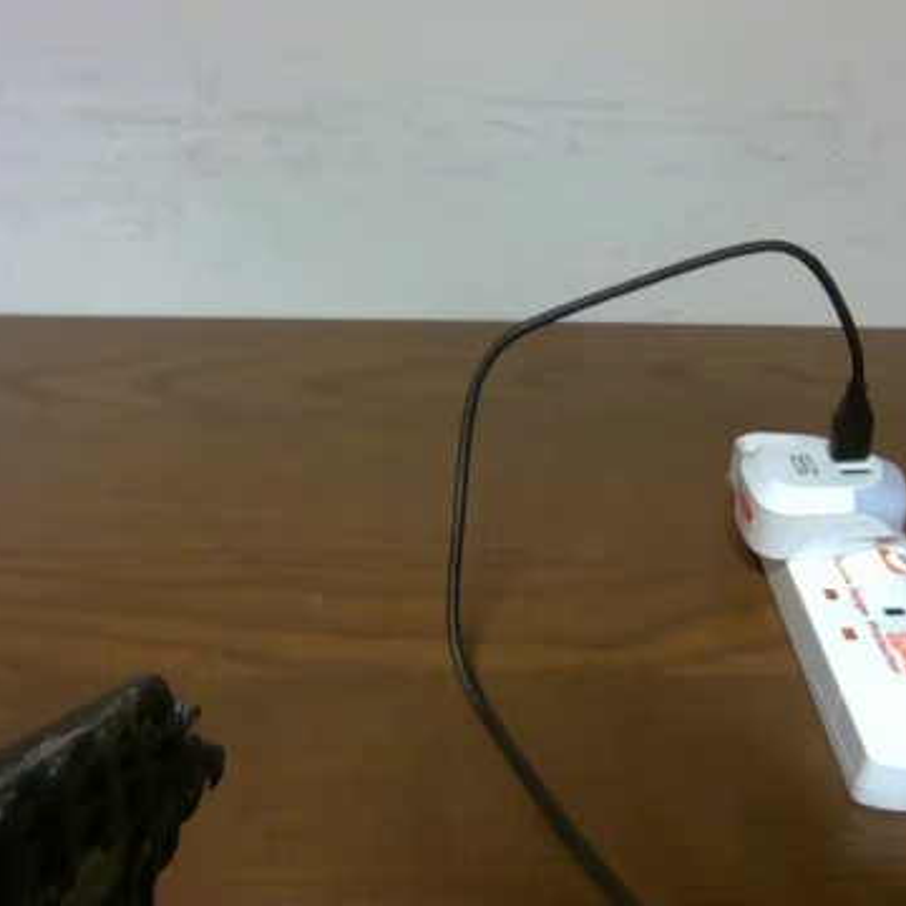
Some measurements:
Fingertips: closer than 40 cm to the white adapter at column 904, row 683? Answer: yes
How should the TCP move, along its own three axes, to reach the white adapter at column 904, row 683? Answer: right 11.5 cm / down 12.3 cm / forward 15.5 cm
